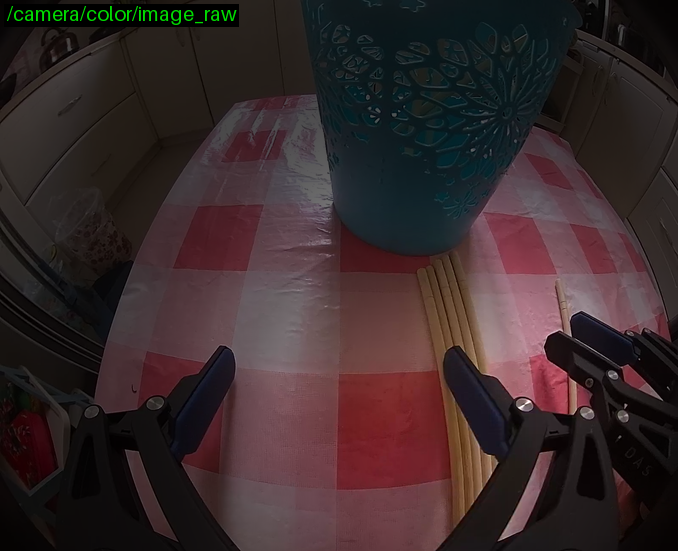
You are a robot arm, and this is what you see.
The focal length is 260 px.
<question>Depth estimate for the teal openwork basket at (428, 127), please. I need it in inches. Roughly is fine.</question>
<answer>3 in</answer>
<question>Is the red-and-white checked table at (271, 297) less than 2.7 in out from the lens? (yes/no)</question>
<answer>no</answer>
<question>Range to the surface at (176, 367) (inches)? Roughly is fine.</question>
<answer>5 in</answer>
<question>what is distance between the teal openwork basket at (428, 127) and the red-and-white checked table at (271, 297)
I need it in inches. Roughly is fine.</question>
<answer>4 in</answer>
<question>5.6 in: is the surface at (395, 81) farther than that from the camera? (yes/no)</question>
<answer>no</answer>
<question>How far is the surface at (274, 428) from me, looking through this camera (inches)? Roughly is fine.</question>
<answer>4 in</answer>
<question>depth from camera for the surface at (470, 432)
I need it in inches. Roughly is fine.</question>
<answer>4 in</answer>
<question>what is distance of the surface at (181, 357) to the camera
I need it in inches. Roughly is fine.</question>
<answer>5 in</answer>
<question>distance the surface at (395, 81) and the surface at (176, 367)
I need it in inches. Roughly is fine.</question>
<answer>6 in</answer>
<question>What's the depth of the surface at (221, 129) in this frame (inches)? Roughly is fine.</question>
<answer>9 in</answer>
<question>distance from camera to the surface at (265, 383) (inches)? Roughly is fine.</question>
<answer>4 in</answer>
